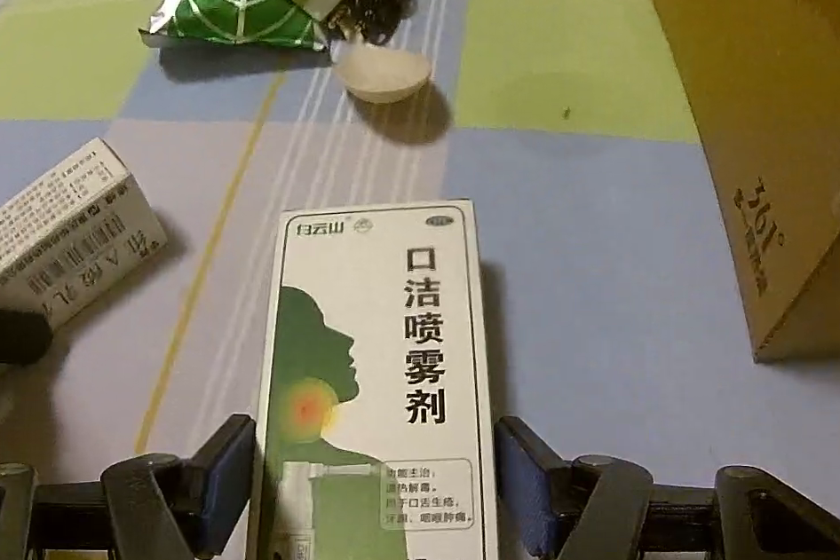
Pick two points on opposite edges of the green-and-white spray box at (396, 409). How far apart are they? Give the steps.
Physical size ≈ 4.7 cm
Edge pixels: (258, 415), (489, 405)
Apparent size = √((489 - 258)² + (415 - 405)²) = 231 px
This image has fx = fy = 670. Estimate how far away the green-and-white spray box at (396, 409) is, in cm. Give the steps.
Depth = focal length × physical size / apparent size = 670 × 4.7 / 231 = 13.6 cm
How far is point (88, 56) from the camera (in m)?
0.30
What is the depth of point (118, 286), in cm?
21.9
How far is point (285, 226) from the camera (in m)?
0.18
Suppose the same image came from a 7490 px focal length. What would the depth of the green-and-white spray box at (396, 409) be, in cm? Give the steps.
Depth = focal length × physical size / apparent size = 7490 × 4.7 / 231 = 152.4 cm
